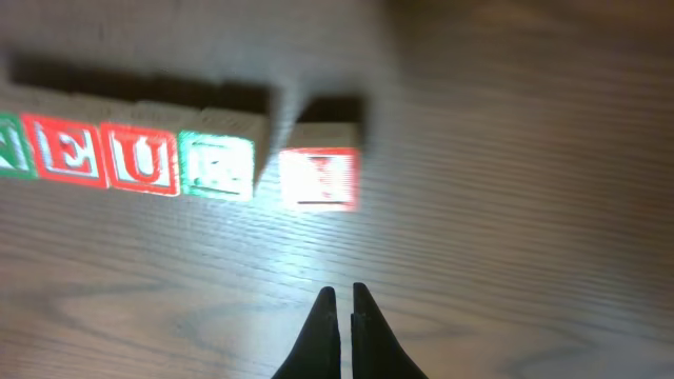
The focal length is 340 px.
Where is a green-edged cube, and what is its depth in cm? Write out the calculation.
Pixel: (216, 156)
Opposite edges: (181, 162), (254, 170)
Span in the image = √((254 - 181)² + (170 - 162)²) = 73 px
Physical span ≈ 3.0 cm
Distance = focal length × physical span / span in the image = 340 × 3.0 / 73 = 14.0 cm
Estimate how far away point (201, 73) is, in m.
0.151
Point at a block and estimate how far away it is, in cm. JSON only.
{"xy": [64, 138], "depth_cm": 13.5}
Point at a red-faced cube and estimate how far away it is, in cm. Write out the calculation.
Pixel: (139, 147)
Opposite edges: (105, 154), (177, 164)
Span in the image = √((177 - 105)² + (164 - 154)²) = 73 px
Physical span ≈ 3.0 cm
Distance = focal length × physical span / span in the image = 340 × 3.0 / 73 = 14.0 cm
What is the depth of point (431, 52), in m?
0.144
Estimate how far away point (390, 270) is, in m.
0.204
